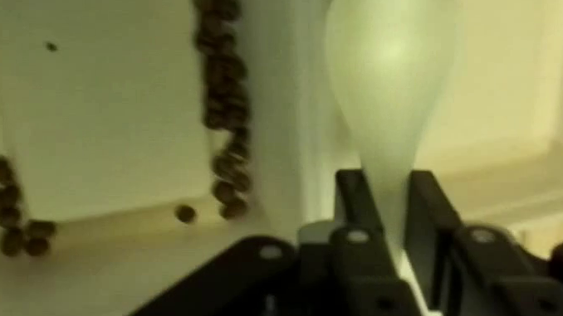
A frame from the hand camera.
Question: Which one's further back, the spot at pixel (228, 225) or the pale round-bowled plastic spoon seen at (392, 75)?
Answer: Farther: the spot at pixel (228, 225)

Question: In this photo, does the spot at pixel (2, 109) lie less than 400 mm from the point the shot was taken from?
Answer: yep

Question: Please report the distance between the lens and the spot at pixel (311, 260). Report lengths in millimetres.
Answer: I'd say 128 mm.

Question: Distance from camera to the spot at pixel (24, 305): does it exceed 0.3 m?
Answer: nope

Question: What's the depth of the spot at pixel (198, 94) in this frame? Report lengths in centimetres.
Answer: Roughly 25.7 cm from the viewpoint.

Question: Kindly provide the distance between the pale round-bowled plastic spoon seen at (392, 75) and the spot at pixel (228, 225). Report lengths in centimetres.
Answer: Looks like 13.7 cm.

